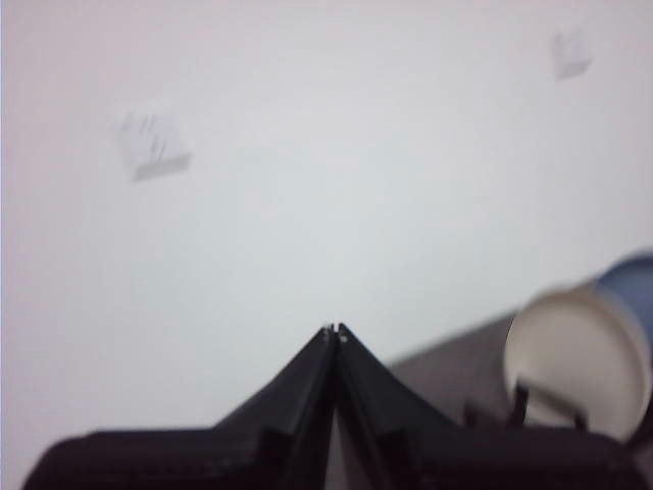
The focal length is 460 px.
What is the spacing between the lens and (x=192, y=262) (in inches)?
28.94

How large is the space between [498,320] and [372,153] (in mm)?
422

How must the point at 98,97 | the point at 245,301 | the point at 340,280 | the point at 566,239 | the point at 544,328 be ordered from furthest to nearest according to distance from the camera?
the point at 566,239, the point at 340,280, the point at 245,301, the point at 98,97, the point at 544,328

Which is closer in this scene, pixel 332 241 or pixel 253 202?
pixel 253 202

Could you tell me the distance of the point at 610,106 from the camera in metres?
0.941

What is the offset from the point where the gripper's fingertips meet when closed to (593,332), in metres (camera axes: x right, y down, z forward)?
(0.304, 0.075, 0.414)

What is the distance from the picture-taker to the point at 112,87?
0.671m

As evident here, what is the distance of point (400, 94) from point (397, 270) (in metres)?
0.315

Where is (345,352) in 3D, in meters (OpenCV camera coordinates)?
(0.003, 0.025, 0.110)

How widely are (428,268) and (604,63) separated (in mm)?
541

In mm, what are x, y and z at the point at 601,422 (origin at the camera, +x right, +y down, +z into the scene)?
(293, 194, 510)

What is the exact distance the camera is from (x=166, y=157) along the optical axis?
70.7 cm

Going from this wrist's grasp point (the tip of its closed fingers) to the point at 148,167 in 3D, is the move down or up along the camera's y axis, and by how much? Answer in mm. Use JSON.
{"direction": "up", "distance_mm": 144}

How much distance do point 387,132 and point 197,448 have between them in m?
0.798

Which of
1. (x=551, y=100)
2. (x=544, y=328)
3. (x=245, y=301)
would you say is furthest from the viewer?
(x=551, y=100)

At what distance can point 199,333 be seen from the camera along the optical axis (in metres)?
0.751

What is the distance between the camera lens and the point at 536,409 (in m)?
0.572

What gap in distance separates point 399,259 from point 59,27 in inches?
25.20

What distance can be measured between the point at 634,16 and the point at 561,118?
0.875 ft

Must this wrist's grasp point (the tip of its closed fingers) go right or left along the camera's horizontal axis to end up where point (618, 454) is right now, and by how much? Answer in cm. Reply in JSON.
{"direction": "right", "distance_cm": 3.3}

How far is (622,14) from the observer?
0.921 meters

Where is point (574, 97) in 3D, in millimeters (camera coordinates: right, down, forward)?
(472, -291, 914)

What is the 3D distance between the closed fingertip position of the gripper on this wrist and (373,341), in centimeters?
76.6

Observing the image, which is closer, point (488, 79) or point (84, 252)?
point (84, 252)

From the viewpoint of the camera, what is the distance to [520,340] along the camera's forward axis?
618mm

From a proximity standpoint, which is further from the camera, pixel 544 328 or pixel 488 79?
pixel 488 79

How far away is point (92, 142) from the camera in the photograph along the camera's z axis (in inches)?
26.23
